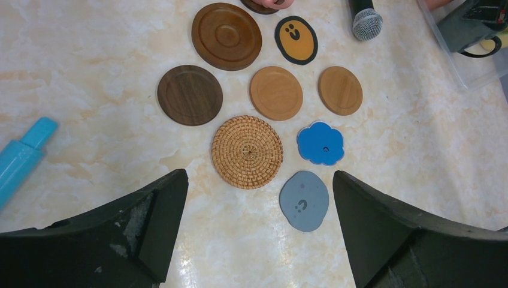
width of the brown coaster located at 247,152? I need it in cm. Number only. 10.6
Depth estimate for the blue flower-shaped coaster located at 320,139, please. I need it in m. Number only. 0.424
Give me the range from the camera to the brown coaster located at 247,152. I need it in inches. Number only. 14.8
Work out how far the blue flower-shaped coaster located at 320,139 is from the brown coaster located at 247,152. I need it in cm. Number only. 12.8
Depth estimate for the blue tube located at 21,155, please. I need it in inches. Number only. 10.6
